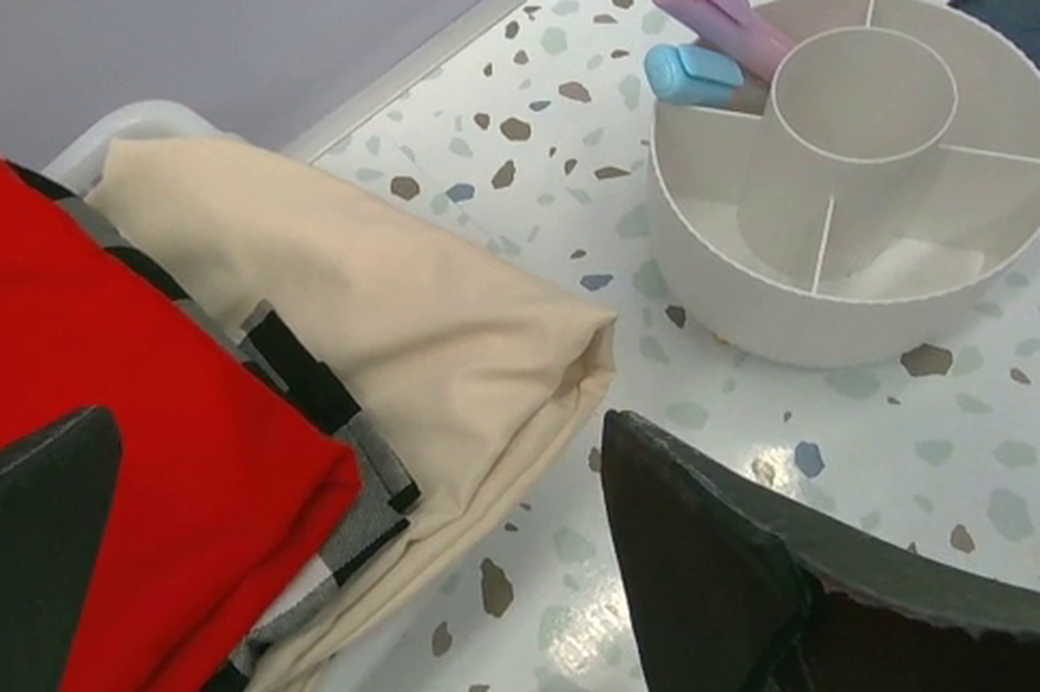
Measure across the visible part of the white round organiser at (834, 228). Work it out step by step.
Real size ≈ 10.8 cm
Edges: (771, 91), (970, 308)
Apparent size = √((970 − 771)² + (308 − 91)²) = 294 px
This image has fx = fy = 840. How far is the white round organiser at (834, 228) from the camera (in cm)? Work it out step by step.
Depth = focal length × real size ÷ apparent size = 840 × 10.8 ÷ 294 = 30.9 cm
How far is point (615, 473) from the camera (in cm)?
13.9
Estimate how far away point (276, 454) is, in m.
0.252
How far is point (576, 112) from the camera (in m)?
0.472
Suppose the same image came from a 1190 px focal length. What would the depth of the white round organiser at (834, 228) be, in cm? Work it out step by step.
Depth = focal length × real size ÷ apparent size = 1190 × 10.8 ÷ 294 = 43.7 cm
